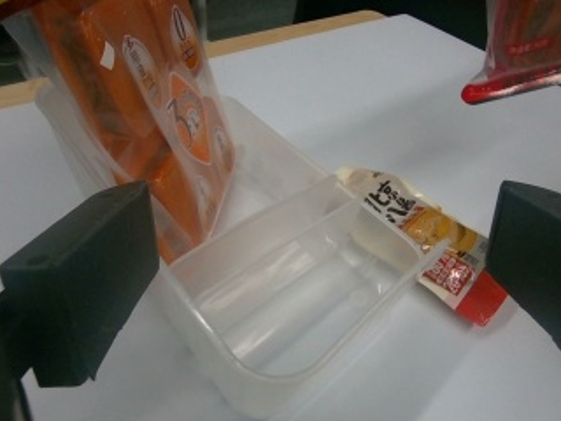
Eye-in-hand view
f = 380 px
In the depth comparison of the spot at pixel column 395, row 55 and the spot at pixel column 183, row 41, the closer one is the spot at pixel column 183, row 41.
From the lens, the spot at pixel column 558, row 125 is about 46.4 cm away.
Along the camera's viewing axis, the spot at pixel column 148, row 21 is 20.1 cm out.
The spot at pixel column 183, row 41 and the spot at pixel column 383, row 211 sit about 19.6 cm from each other.
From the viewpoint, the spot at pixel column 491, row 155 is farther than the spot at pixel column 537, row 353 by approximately 15.2 cm.
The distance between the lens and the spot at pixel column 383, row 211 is 31.5 cm.
